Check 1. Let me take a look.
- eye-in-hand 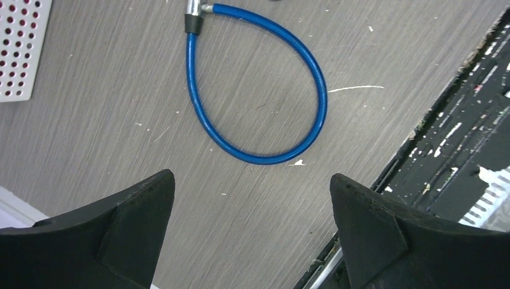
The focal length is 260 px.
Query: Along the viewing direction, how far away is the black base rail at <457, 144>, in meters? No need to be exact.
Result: 0.32 m
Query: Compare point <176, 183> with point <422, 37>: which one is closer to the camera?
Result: Point <422, 37>
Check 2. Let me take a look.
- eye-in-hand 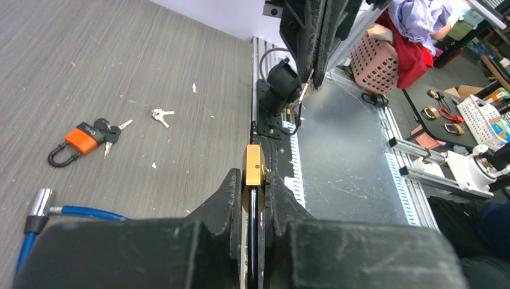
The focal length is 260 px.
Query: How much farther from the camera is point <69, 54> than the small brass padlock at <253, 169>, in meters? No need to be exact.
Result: 0.40 m
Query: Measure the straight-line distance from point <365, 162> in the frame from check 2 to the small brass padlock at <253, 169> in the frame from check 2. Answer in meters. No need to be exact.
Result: 0.71 m
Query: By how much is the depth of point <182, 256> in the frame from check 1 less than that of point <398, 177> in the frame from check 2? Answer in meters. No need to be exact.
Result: 0.36 m
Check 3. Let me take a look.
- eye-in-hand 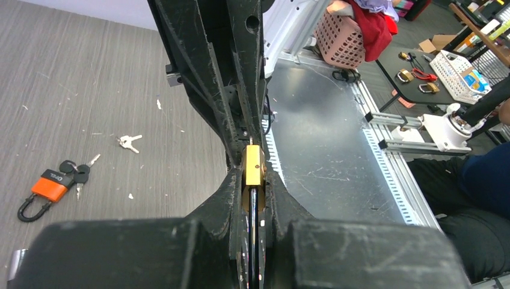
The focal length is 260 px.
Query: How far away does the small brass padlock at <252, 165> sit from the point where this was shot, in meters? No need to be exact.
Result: 0.13 m
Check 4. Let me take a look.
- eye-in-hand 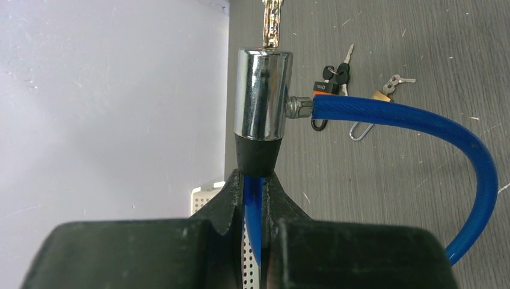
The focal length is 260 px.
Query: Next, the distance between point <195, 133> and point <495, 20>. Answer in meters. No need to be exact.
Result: 0.65 m
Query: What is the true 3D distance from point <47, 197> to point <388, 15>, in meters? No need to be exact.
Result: 0.73 m
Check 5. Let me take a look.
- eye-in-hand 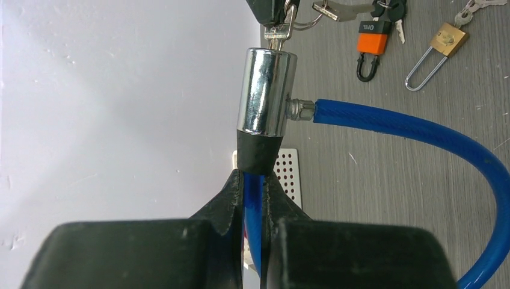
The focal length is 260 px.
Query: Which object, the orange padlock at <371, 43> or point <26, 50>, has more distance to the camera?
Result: Point <26, 50>
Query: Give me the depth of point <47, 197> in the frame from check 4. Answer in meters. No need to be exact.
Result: 0.55 m
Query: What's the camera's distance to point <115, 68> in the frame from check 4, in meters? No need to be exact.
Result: 0.66 m
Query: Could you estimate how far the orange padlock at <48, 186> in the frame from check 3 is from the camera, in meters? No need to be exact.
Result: 0.42 m
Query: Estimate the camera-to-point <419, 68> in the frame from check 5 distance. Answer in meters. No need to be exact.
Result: 0.32 m
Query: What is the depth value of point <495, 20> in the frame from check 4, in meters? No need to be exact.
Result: 0.27 m
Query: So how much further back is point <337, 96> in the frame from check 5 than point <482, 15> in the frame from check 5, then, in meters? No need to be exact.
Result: 0.19 m
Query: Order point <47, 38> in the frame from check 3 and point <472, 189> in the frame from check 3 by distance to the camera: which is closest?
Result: Point <47, 38> in the frame from check 3
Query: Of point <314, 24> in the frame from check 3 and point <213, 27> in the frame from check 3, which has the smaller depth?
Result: Point <213, 27> in the frame from check 3
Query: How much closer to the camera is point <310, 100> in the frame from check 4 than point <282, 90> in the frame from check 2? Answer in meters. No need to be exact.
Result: 0.47 m
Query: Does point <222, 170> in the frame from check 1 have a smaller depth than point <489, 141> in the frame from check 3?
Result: Yes
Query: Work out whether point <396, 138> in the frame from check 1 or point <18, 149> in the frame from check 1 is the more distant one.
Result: Point <18, 149> in the frame from check 1
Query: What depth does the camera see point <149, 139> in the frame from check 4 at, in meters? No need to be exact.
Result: 0.68 m
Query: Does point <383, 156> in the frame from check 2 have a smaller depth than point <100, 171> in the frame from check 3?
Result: No
